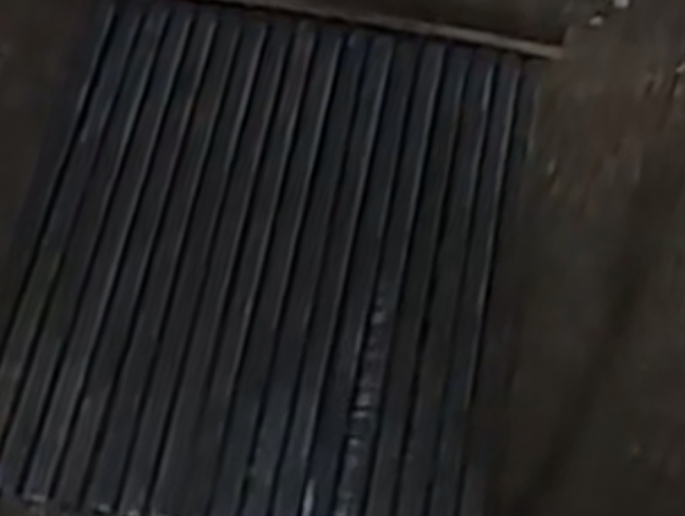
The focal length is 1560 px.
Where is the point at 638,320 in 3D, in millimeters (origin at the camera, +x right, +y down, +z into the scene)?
(126, 26, 666)

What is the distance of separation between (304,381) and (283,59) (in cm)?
16.8

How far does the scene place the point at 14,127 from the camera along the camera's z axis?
0.710 meters

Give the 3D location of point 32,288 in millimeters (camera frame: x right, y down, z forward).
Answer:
(-131, 13, 659)

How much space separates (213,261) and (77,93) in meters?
0.115

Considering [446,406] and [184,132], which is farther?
[184,132]

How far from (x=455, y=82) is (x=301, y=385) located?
18.0cm

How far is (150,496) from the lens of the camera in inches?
23.89

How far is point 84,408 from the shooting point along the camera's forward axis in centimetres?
62.2

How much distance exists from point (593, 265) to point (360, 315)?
0.358 ft

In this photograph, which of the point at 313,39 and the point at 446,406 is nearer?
the point at 446,406

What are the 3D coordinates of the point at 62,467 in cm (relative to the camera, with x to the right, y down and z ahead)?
(-11.0, 8.2, 61.1)

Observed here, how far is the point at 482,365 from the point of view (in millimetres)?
648

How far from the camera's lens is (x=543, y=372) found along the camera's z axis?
65.0 centimetres

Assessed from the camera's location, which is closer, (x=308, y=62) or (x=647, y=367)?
(x=647, y=367)

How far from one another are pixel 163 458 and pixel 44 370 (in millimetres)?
64

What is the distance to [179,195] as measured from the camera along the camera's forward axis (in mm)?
677

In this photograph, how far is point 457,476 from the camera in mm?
618

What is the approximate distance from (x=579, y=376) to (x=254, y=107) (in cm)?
19.1

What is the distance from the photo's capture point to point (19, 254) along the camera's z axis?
677mm

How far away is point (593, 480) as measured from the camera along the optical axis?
0.619 meters
